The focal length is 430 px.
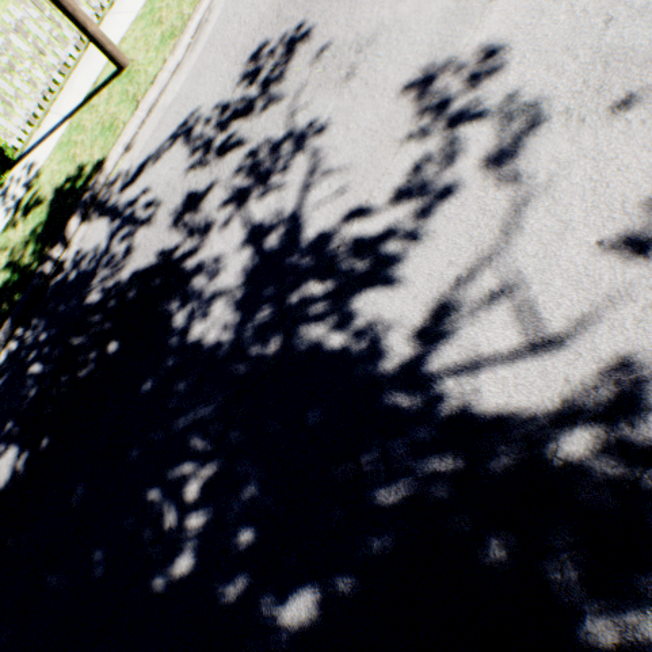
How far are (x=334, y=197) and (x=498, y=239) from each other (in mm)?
1576

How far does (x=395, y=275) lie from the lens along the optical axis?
3620 millimetres

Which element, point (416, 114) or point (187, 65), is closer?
point (416, 114)

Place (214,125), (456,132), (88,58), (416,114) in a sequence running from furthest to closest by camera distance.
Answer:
1. (88,58)
2. (214,125)
3. (416,114)
4. (456,132)

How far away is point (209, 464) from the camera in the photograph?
3743 millimetres

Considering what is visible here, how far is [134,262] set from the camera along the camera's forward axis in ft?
17.4

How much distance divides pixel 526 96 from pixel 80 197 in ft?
19.3

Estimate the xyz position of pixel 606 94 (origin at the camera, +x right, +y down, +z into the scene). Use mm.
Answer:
(2001, -1665, 3420)

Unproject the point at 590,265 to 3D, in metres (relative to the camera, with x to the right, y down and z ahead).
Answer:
(1.71, -0.39, 3.04)

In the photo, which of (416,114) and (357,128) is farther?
(357,128)

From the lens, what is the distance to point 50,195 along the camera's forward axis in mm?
6776

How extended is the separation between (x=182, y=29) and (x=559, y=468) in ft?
24.8

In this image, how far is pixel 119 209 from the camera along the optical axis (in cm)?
590

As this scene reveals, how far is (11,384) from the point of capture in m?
5.63

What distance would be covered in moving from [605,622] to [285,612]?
6.35 feet

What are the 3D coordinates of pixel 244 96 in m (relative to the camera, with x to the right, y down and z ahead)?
(-1.04, -2.84, 5.46)

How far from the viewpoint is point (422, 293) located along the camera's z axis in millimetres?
3463

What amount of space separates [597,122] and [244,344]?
323cm

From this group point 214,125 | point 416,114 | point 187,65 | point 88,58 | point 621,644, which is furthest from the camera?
point 88,58

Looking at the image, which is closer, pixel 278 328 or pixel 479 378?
pixel 479 378

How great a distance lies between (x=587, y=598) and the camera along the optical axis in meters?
2.42

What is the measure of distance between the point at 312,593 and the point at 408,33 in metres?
5.11

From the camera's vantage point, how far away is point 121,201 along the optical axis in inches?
234
